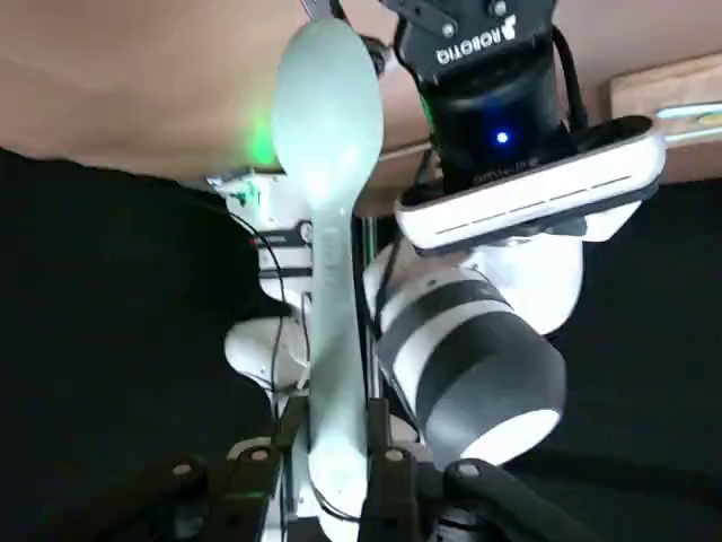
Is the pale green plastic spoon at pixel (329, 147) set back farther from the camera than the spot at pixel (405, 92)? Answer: no
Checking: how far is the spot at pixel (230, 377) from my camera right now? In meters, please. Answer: 0.92 m
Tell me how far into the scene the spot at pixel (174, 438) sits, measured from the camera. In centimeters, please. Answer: 81 cm
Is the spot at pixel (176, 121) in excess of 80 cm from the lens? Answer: no
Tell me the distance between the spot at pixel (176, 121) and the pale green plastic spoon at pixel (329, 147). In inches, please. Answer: 19 in
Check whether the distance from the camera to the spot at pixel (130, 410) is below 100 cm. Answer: yes
